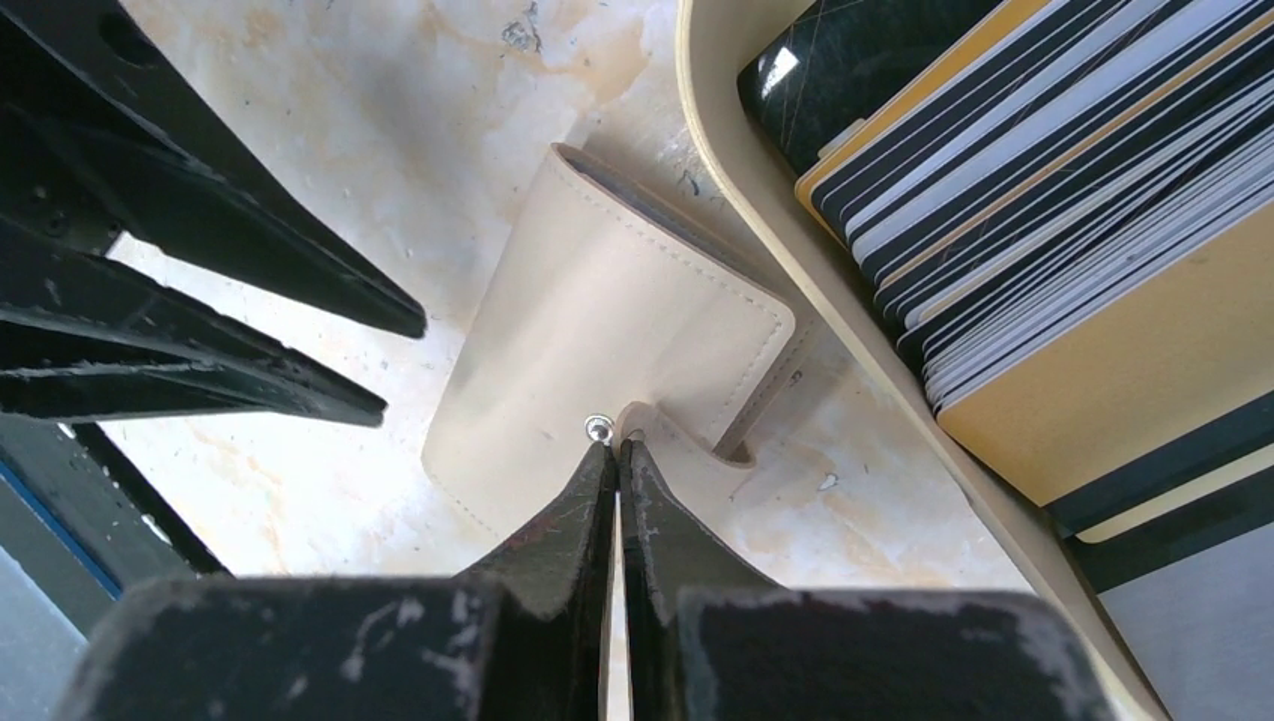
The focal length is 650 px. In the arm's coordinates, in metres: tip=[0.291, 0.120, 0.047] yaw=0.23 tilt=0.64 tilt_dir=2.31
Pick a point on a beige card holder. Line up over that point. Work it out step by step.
Beige card holder: pixel (625, 314)
Going straight down, the gripper lands at: (665, 401)
Error right in the picture: about -0.001 m
Error up in the picture: about 0.031 m
Picture right, in the arm's axes = (cos(yaw), sin(yaw)) = (cos(0.23), sin(0.23)) = (0.974, 0.228)
Picture up, in the arm's axes = (-sin(yaw), cos(yaw)) = (-0.228, 0.974)
Move = error right * picture right + error up * picture up = -0.001 * (0.974, 0.228) + 0.031 * (-0.228, 0.974) = (-0.008, 0.030) m
Goal = tip + move = (0.291, 0.120) + (-0.008, 0.030) = (0.283, 0.150) m
Distance to move = sqrt((-0.008)^2 + 0.030^2) = 0.031 m
Lined up before the move (within 0.02 m)? 0.031 >= 0.02, so no
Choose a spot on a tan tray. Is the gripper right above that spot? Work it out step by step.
Tan tray: pixel (727, 29)
Going straight down, the gripper lands at: (665, 401)
Error right in the picture: about 0.020 m
Error up in the picture: about 0.087 m
Picture right, in the arm's axes = (cos(yaw), sin(yaw)) = (cos(0.23), sin(0.23)) = (0.974, 0.228)
Picture up, in the arm's axes = (-sin(yaw), cos(yaw)) = (-0.228, 0.974)
Move = error right * picture right + error up * picture up = 0.020 * (0.974, 0.228) + 0.087 * (-0.228, 0.974) = (0.000, 0.089) m
Goal = tip + move = (0.291, 0.120) + (0.000, 0.089) = (0.291, 0.209) m
Distance to move = sqrt(0.000^2 + 0.089^2) = 0.089 m
Lined up (within 0.02 m)? 0.089 >= 0.02, so no
